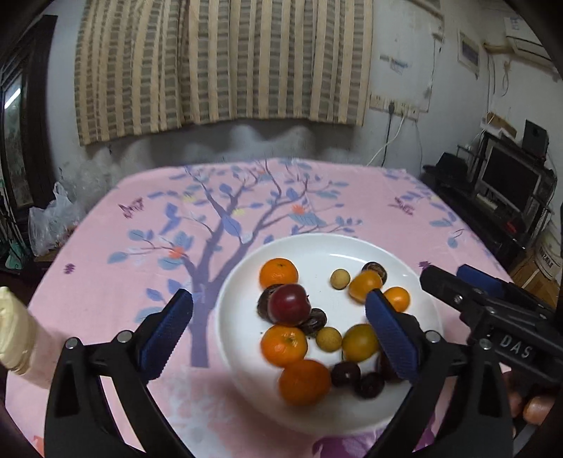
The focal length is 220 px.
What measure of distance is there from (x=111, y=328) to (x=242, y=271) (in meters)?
0.19

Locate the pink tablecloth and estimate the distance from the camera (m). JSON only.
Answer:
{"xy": [148, 226], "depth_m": 0.347}

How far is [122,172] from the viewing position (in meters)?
0.92

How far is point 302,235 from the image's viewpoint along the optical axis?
0.988ft

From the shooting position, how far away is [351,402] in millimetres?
145

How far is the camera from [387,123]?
37.09 inches

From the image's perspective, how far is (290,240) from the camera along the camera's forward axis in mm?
294

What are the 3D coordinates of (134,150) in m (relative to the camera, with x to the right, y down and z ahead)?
(-0.730, -0.414, 0.864)

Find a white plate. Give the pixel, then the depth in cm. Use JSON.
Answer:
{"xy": [246, 278], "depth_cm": 24.8}

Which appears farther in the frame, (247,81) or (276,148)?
(276,148)

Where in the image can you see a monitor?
(507,183)

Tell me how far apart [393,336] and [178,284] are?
0.26 meters

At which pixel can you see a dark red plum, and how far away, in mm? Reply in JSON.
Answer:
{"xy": [289, 304], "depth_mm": 178}

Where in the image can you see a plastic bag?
(49, 218)

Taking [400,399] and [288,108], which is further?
[288,108]

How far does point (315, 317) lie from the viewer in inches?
7.71

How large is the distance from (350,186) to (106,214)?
575 mm

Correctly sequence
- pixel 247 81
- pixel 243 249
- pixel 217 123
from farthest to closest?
pixel 217 123 → pixel 247 81 → pixel 243 249

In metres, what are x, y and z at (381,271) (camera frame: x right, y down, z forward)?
(0.134, 0.052, 0.257)

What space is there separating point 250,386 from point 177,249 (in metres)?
0.23

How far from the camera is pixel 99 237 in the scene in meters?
0.31

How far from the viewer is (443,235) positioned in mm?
353
